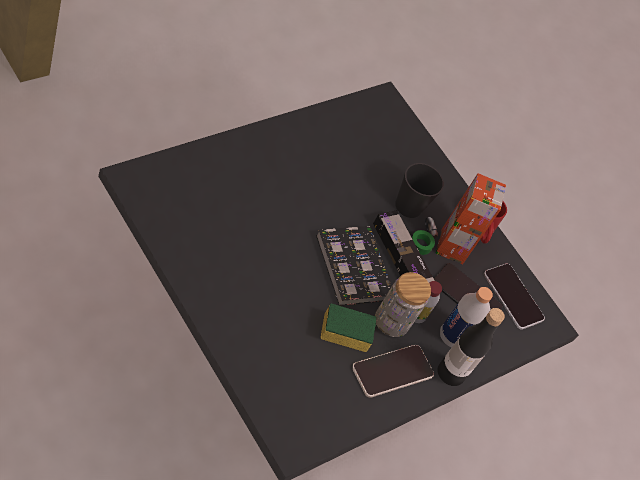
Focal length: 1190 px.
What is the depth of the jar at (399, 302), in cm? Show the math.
Actual size ≈ 7.2 cm
Opposite edges: (387, 294), (418, 315)
Size in the image = √((418 − 387)² + (315 − 294)²) = 37 px
Distance = focal length × actual size ÷ size in the image = 1190 × 7.2 ÷ 37 = 231.6 cm
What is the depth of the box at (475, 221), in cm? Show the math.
Actual size ≈ 8.0 cm
Opposite edges: (455, 209), (486, 229)
Size in the image = √((486 − 455)² + (229 − 209)²) = 37 px
Distance = focal length × actual size ÷ size in the image = 1190 × 8.0 ÷ 37 = 257.3 cm
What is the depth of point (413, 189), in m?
2.512
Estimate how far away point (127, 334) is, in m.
2.987
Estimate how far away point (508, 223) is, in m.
3.568
